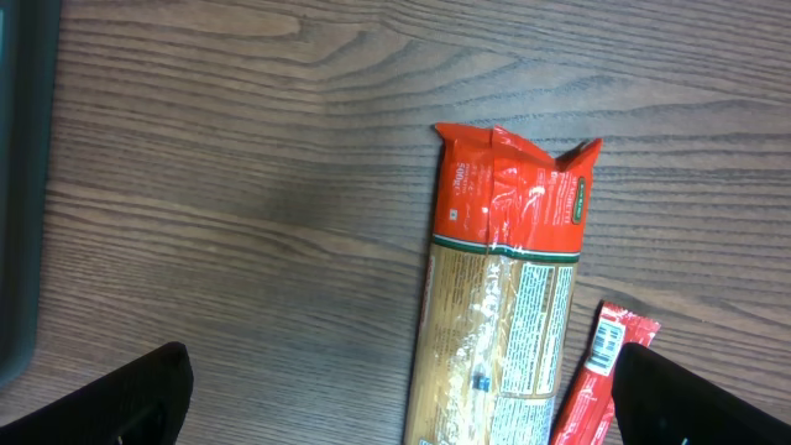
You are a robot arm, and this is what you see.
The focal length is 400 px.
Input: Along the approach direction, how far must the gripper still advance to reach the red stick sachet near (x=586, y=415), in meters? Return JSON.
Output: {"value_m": 0.100}
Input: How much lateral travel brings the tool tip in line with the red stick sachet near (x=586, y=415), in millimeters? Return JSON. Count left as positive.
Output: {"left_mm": -119}
